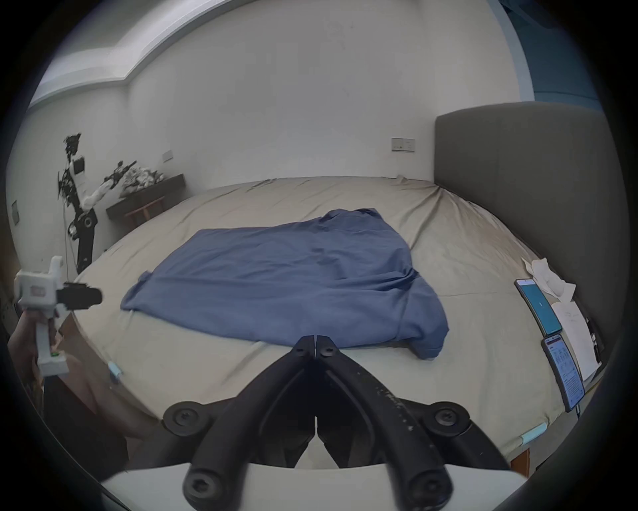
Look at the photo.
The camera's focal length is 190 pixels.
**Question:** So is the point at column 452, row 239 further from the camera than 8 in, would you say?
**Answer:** Yes

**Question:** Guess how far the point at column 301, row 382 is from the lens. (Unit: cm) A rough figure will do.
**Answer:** It's about 7 cm away.

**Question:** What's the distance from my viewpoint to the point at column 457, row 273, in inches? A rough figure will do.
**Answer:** Close to 13 in.

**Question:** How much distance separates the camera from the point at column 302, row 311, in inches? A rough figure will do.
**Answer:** Looks like 11 in.

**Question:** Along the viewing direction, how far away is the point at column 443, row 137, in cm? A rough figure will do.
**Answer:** 89 cm, roughly.

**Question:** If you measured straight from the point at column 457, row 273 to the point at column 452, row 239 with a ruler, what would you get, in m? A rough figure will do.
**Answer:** Somewhere around 0.17 m.

